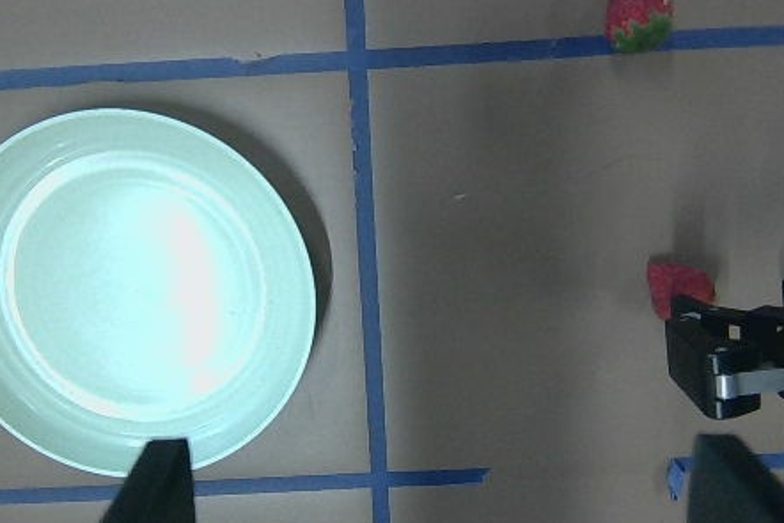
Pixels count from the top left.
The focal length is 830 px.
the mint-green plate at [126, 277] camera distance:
44.7 cm
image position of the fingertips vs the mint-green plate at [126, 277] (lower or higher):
lower
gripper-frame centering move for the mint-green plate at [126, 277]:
left by 15.4 cm, down by 3.0 cm
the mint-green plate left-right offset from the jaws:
left by 15.4 cm
